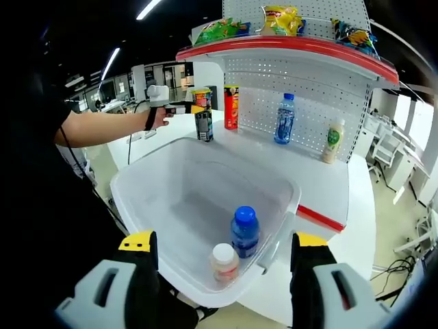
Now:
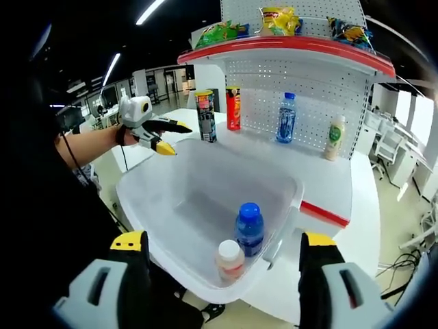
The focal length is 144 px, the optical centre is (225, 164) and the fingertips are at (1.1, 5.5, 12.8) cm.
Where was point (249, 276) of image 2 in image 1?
[244, 279]
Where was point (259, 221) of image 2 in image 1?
[255, 224]
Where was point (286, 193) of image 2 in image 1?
[282, 197]
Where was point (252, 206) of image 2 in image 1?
[247, 210]
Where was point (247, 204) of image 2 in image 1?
[243, 208]
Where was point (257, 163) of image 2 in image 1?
[254, 165]
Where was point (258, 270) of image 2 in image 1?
[252, 276]
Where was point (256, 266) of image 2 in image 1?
[250, 272]
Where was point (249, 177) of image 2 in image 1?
[245, 179]
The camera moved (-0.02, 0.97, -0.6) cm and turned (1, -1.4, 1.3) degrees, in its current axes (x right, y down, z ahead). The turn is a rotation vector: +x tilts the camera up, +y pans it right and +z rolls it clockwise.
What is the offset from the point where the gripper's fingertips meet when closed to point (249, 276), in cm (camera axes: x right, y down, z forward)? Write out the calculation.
In image 1: (244, 279)
Lens distortion: too large to triangulate
Depth ≈ 14.5 cm
Right of the camera ≈ 3.1 cm
Down from the camera ≈ 14.5 cm
From the fingertips = (right, down, depth) - fingertips = (3.1, 14.5, 14.5) - (1.1, 5.5, 12.8) = (2.0, 9.0, 1.7) cm
Between the fingers? no
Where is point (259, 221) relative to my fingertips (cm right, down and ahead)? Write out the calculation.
In image 1: (255, 224)
Lens distortion: small
Without the rotation = (255, 224) rotated by (-1, 1.4, -1.3) degrees = (260, 227)
Parallax in y = 227 - 221 = 6 px, too small to triangulate
Depth ≈ 26.7 cm
Right of the camera ≈ 6.8 cm
Down from the camera ≈ 11.2 cm
From the fingertips = (right, down, depth) - fingertips = (6.8, 11.2, 26.7) - (1.1, 5.5, 12.8) = (5.7, 5.7, 13.9) cm
Between the fingers? no
